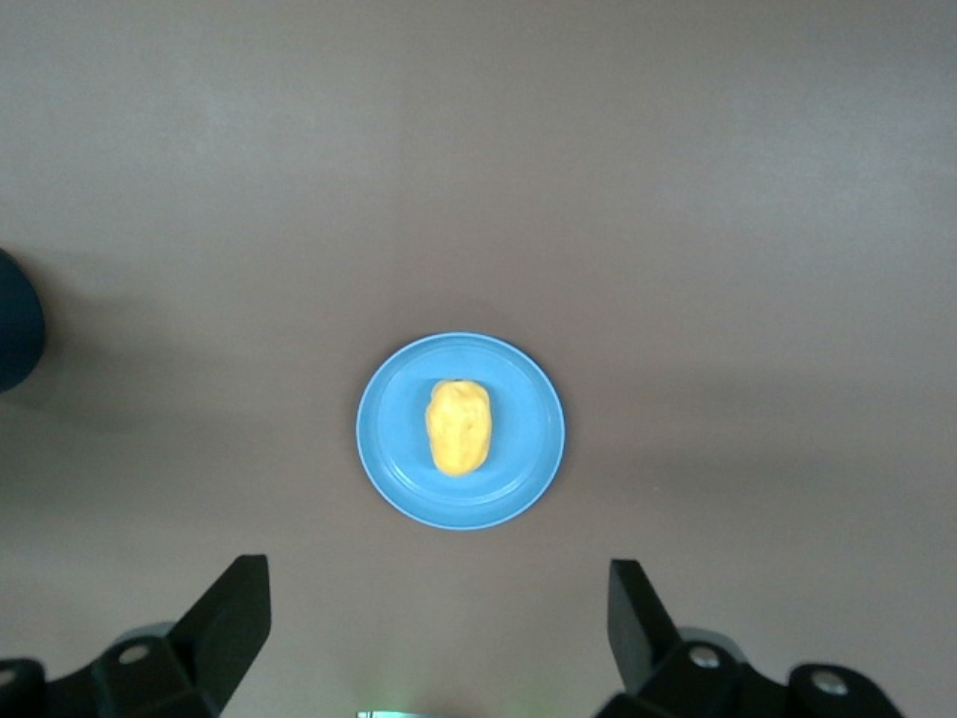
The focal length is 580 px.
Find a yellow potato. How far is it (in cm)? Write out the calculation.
Position in the image: (459, 410)
Endpoints: (459, 380), (459, 474)
Apparent size = 474 − 380 = 94 px
Real size ≈ 8.6 cm
Depth = focal length × real size / apparent size = 580 × 8.6 / 94 = 53.1 cm
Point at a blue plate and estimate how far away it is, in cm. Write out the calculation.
Position in the image: (486, 497)
Endpoints: (356, 430), (564, 430)
Apparent size = 564 − 356 = 208 px
Real size ≈ 19.9 cm
Depth = focal length × real size / apparent size = 580 × 19.9 / 208 = 55.5 cm
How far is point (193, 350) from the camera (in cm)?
56.1
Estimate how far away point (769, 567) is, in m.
0.592
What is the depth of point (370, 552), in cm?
60.2
